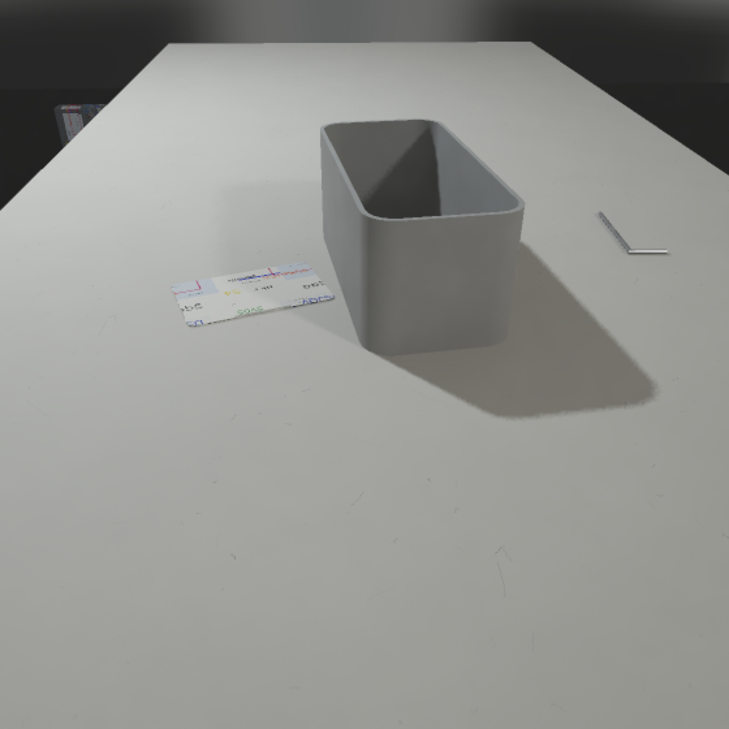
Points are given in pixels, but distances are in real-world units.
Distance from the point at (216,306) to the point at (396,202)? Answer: 16.5 cm
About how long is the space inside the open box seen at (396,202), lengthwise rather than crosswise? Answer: 16.8 cm
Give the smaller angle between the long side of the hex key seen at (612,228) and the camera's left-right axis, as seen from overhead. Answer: 89 degrees
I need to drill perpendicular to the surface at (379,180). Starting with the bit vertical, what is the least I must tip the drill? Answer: 90 degrees
